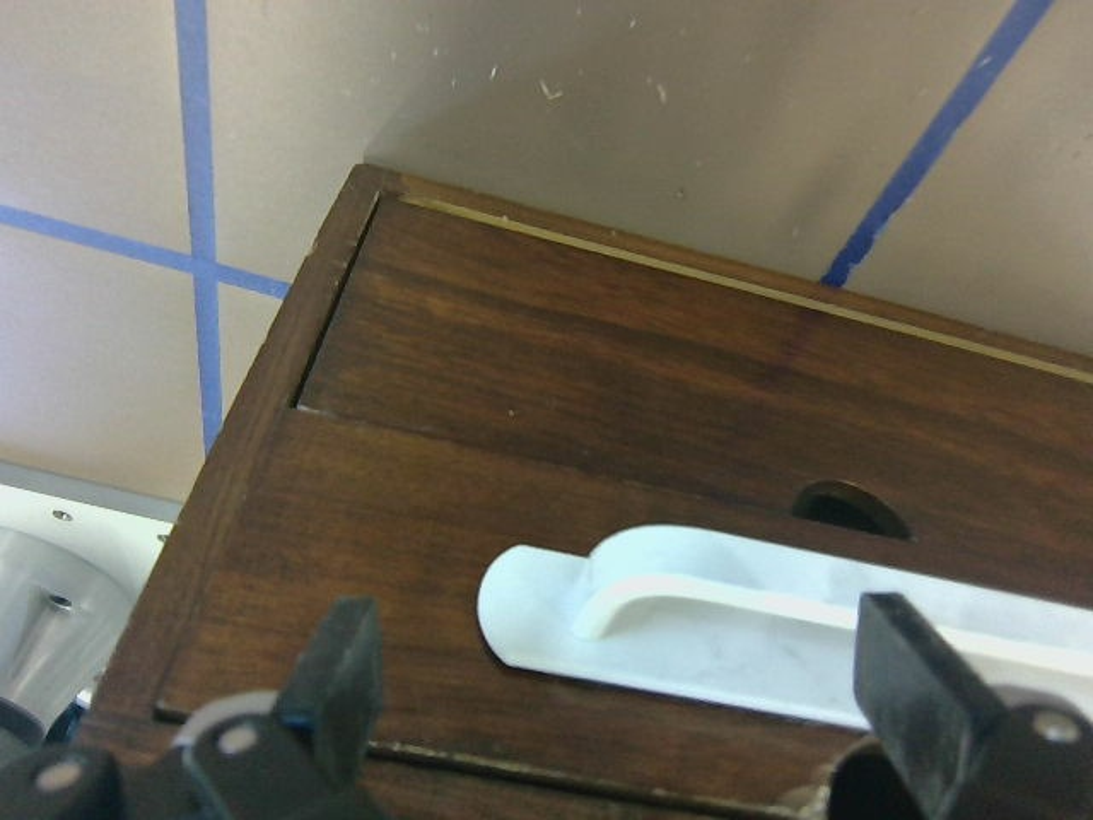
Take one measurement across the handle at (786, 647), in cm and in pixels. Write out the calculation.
Actual size ~ 3.8 cm
Endpoints: (774, 713), (804, 550)
Size in the image = sqrt((804 - 774)**2 + (713 - 550)**2) = 166 px
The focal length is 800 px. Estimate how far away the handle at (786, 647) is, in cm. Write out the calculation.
Depth = focal length * actual size / size in the image = 800 * 3.8 / 166 = 18.3 cm
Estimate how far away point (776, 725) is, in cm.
17.9
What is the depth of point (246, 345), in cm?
35.9
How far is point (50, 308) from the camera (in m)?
0.353
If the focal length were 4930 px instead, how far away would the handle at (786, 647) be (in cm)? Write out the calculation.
Depth = focal length * actual size / size in the image = 4930 * 3.8 / 166 = 112.9 cm
